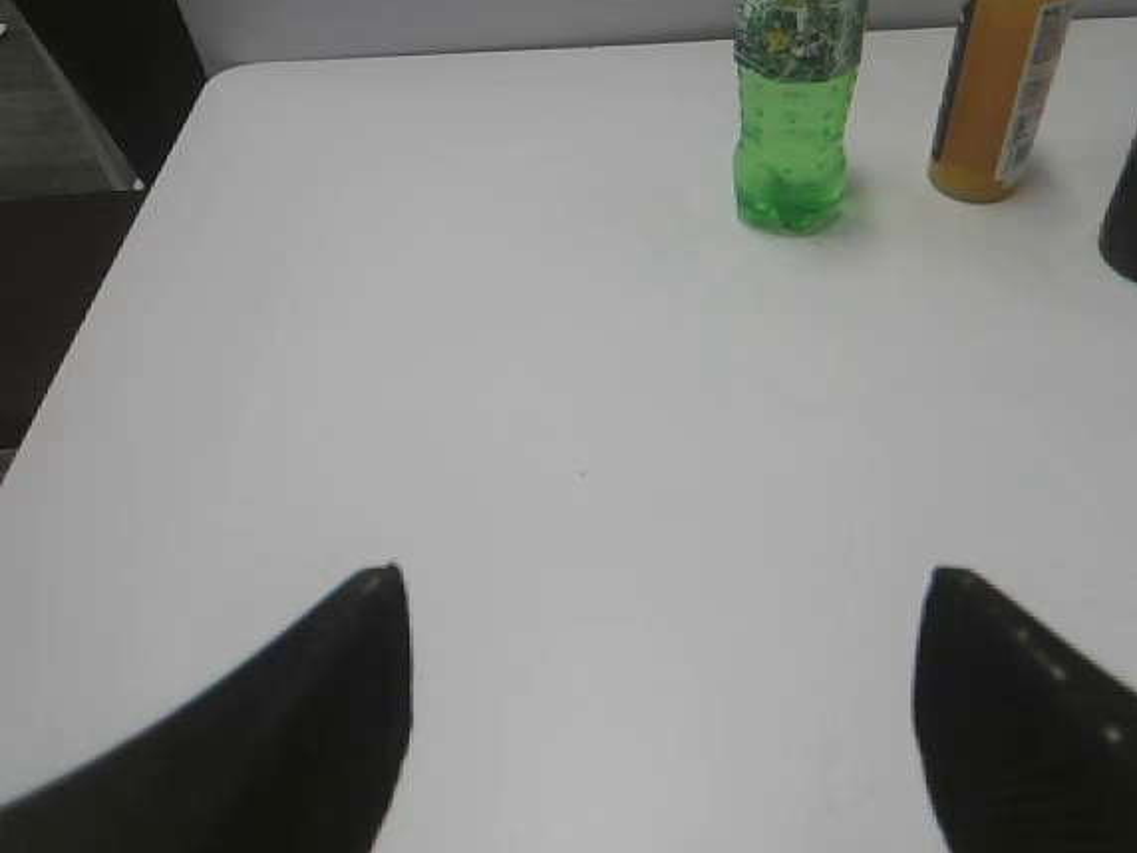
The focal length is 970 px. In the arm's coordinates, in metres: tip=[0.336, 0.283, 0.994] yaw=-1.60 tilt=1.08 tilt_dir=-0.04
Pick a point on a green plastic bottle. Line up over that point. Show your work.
Green plastic bottle: at (800, 82)
Where the gripper would land: below the picture
Error right in the picture: about 0.074 m
Error up in the picture: about 0.366 m
Picture right, in the arm's axes = (cos(yaw), sin(yaw)) = (cos(-1.60), sin(-1.60)) = (-0.029, -1.000)
Picture up, in the arm's axes = (-sin(yaw), cos(yaw)) = (1.000, -0.029)
Move = error right * picture right + error up * picture up = 0.074 * (-0.029, -1.000) + 0.366 * (1.000, -0.029) = (0.364, -0.085) m
Goal = tip + move = (0.336, 0.283) + (0.364, -0.085) = (0.700, 0.198) m
Length of the move = sqrt(0.364^2 + (-0.085)^2) = 0.374 m
Lined up already (within 0.02 m)? 0.374 >= 0.02, so no
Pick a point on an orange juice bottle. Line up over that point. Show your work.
Orange juice bottle: at (1010, 68)
Where the gripper would land: below the picture
Error right in the picture: about 0.178 m
Error up in the picture: about 0.379 m
Picture right, in the arm's axes = (cos(yaw), sin(yaw)) = (cos(-1.60), sin(-1.60)) = (-0.029, -1.000)
Picture up, in the arm's axes = (-sin(yaw), cos(yaw)) = (1.000, -0.029)
Move = error right * picture right + error up * picture up = 0.178 * (-0.029, -1.000) + 0.379 * (1.000, -0.029) = (0.374, -0.189) m
Goal = tip + move = (0.336, 0.283) + (0.374, -0.189) = (0.710, 0.094) m
Length of the move = sqrt(0.374^2 + (-0.189)^2) = 0.419 m
Lined up already (within 0.02 m)? 0.419 >= 0.02, so no
